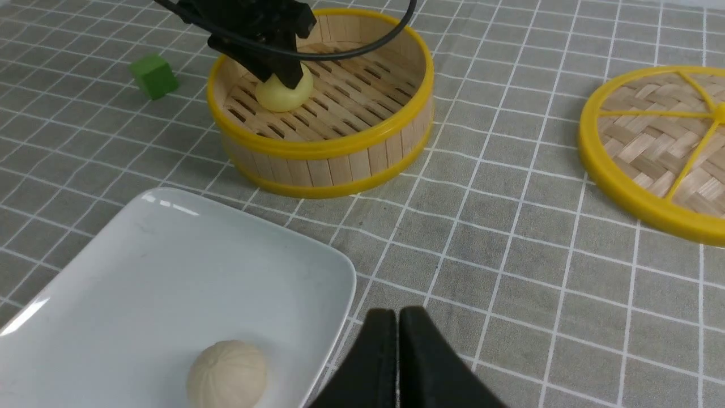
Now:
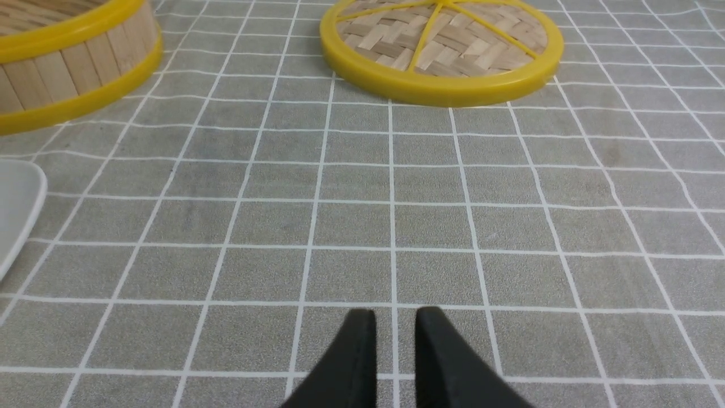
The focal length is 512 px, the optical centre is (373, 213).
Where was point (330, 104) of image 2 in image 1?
[578, 215]
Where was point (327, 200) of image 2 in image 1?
[564, 335]
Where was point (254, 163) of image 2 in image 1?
[503, 274]
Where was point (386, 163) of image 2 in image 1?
[625, 303]
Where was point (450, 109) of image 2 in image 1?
[701, 246]
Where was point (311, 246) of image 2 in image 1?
[546, 382]
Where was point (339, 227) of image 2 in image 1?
[572, 368]
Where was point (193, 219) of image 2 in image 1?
[452, 324]
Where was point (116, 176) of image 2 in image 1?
[395, 263]
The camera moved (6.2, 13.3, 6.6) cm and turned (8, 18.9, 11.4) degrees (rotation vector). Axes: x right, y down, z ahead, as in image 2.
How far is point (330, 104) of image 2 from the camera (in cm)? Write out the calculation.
In image 1: (578, 215)
Lens distortion: small
Without the rotation = (578, 215) rotated by (-8, -18.9, -11.4) degrees = (404, 263)
Parallax in y = 263 - 104 = 159 px
Pixels from centre = 263 - 213 = 50 px
Depth = (focal length * move down - pixels from centre * move ahead) / parallax = (512 * 13.3 - 50 * 6.6) / 159 = (6809.6 - 330) / 159 = 6479.6 / 159 = 40.8 cm
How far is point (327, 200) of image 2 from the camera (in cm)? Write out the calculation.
In image 1: (564, 335)
Lens distortion: small
Without the rotation = (564, 335) rotated by (-8, -18.9, -11.4) degrees = (418, 379)
Parallax in y = 379 - 200 = 179 px
Pixels from centre = 379 - 213 = 166 px
Depth = (focal length * move down - pixels from centre * move ahead) / parallax = (512 * 13.3 - 166 * 6.6) / 179 = (6809.6 - 1095.6) / 179 = 5714 / 179 = 31.9 cm
